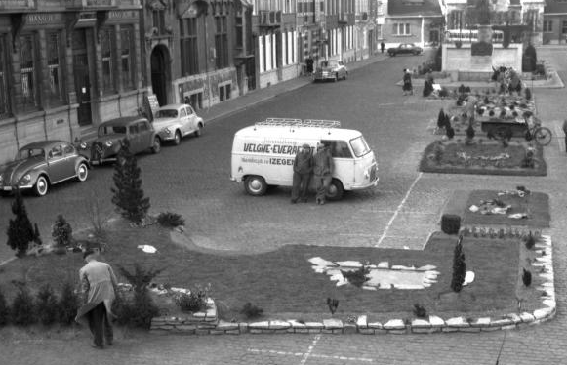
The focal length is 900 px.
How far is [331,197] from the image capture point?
73.8 feet

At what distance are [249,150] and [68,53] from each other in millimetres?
12609

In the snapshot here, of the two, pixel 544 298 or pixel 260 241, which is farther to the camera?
pixel 260 241

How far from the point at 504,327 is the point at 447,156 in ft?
52.1

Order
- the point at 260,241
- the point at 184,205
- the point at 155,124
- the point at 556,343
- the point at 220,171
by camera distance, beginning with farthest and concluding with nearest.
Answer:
the point at 155,124 → the point at 220,171 → the point at 184,205 → the point at 260,241 → the point at 556,343

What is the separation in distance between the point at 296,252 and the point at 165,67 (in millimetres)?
26873

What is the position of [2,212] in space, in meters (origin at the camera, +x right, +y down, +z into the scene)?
(-7.00, 0.74, 22.30)

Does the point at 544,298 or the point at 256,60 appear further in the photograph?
the point at 256,60

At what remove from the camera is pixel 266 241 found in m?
18.5

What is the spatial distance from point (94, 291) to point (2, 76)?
19.6 m

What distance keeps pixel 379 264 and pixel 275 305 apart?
115 inches

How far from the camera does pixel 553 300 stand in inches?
540

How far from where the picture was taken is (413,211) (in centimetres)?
2126

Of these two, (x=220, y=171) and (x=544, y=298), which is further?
(x=220, y=171)

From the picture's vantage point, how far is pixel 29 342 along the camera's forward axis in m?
12.4

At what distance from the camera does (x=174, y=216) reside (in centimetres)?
1873

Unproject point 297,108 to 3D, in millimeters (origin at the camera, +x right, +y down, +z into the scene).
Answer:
(685, -3701, 45238)

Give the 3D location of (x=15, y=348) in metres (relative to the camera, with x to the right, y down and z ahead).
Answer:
(-3.64, 2.26, 12.16)

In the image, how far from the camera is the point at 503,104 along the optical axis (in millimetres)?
40244

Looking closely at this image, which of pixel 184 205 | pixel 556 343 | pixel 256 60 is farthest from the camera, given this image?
pixel 256 60

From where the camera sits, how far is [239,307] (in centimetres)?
1335

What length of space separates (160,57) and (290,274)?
2845 cm

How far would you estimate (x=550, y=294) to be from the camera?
1401cm
